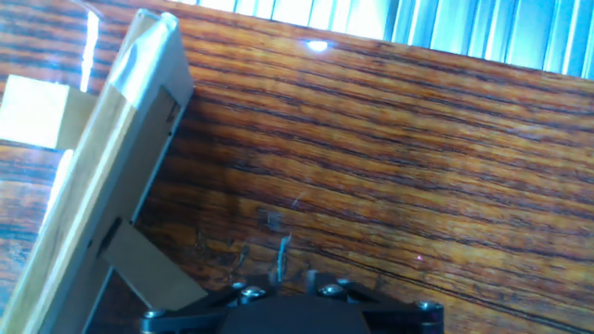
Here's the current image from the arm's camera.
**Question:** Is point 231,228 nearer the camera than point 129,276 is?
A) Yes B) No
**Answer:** B)

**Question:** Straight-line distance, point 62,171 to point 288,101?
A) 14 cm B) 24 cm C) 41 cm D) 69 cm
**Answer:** B)

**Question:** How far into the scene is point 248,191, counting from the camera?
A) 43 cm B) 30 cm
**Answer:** A)

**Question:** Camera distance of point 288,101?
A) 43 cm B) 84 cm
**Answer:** A)

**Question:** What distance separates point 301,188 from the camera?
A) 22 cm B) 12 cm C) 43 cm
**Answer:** C)

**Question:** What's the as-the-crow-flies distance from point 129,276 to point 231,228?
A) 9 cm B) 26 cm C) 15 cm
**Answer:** C)

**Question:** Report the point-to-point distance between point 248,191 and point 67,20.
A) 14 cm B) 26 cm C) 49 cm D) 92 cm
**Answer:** B)

